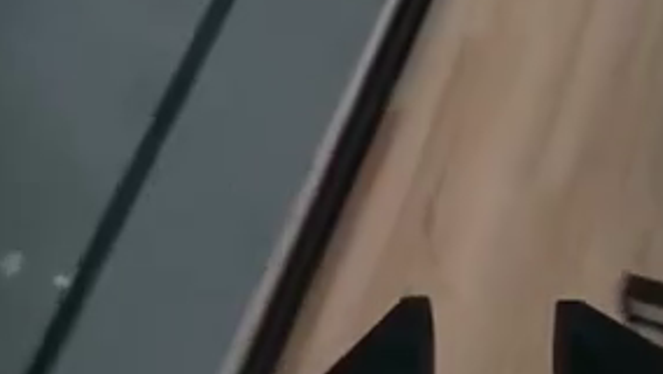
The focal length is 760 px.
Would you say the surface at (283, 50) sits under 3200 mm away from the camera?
Yes

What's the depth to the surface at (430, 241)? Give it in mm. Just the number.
534

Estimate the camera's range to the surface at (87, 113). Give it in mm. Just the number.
2172

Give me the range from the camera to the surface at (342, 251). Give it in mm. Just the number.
561

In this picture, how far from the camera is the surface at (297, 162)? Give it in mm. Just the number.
1794

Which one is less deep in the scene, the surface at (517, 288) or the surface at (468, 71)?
surface at (517, 288)

